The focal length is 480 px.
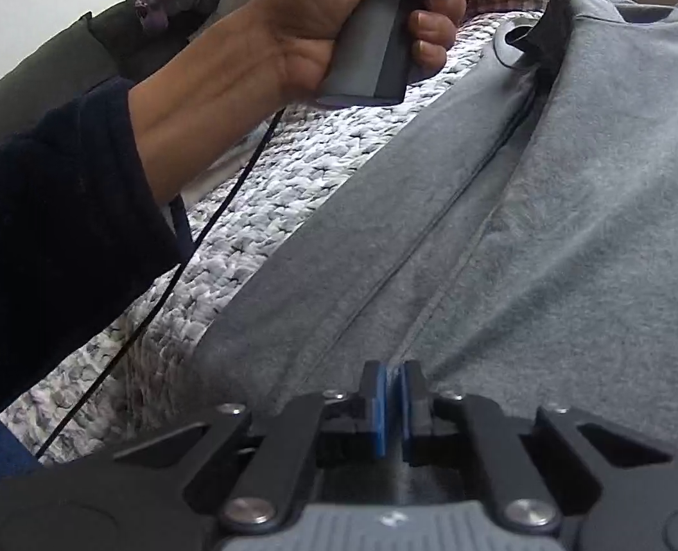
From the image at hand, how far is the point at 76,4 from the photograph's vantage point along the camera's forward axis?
2.997ft

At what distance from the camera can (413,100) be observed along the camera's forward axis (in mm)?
424

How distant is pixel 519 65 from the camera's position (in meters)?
0.333

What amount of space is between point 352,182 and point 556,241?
6.64 inches

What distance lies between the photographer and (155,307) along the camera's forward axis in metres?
0.358

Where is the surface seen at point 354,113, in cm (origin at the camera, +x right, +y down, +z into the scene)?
(1.4, -17.2, 48.7)

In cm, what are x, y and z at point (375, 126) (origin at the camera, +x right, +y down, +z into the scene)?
(3.2, -13.3, 41.3)

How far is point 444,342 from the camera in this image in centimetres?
17.1

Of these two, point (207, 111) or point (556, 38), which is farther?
point (556, 38)

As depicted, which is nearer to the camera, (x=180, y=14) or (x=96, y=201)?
(x=96, y=201)

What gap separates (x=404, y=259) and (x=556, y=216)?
0.244 feet

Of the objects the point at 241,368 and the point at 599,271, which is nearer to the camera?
the point at 599,271

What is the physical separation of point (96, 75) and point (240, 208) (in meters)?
0.672

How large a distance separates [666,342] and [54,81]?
105.0 cm

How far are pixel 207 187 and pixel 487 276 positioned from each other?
49.4 centimetres

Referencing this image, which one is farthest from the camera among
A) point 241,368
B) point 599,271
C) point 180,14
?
point 180,14

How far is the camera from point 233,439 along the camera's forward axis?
0.082m

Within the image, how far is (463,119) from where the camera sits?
12.23 inches

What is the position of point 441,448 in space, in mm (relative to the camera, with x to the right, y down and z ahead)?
(21, 36, 93)

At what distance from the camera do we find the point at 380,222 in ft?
0.861

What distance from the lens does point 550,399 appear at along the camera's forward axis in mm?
128

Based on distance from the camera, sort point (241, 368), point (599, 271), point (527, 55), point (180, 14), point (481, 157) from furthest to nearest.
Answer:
point (180, 14)
point (527, 55)
point (481, 157)
point (241, 368)
point (599, 271)

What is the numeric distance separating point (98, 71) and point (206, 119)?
82.0cm
